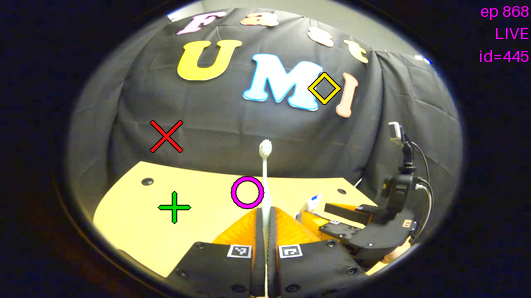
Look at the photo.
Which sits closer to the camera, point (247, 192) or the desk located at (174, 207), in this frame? the desk located at (174, 207)
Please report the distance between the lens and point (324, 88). 64.5 centimeters
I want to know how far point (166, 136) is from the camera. 59.3 centimeters
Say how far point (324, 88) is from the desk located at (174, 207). 97.4 centimeters
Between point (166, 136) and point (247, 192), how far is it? 56.9 centimeters
